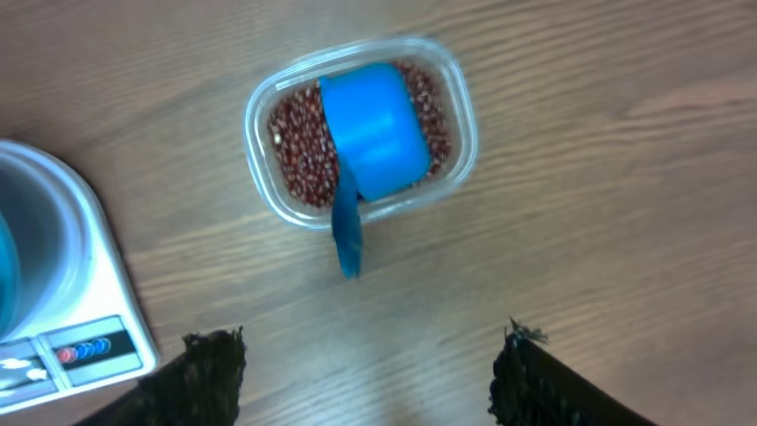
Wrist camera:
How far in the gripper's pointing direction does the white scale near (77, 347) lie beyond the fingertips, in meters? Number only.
0.173
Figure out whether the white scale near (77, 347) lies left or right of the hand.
left
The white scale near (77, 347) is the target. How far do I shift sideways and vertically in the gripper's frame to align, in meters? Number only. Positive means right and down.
-0.255, 0.169
